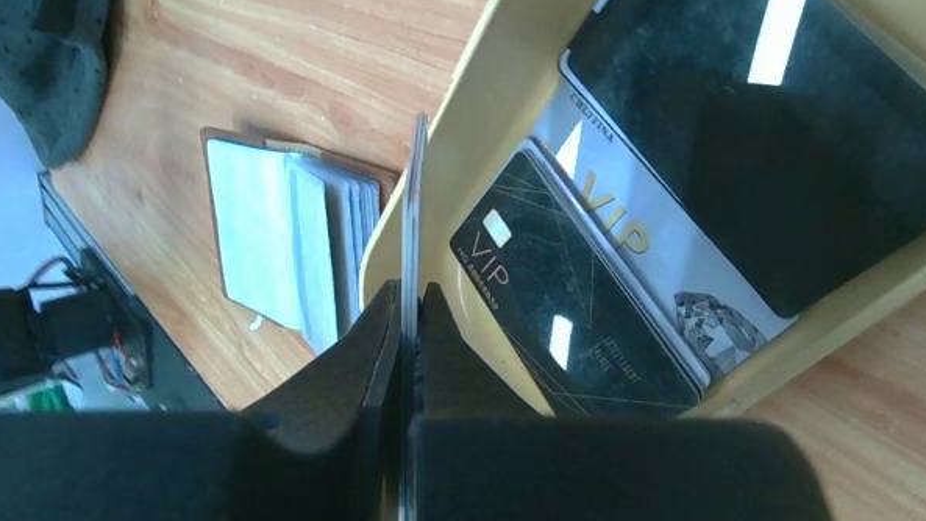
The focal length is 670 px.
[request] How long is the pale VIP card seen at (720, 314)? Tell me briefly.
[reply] close to 8.5 cm
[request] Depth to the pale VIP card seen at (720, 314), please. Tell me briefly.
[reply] The pale VIP card seen at (720, 314) sits about 16.6 cm away.
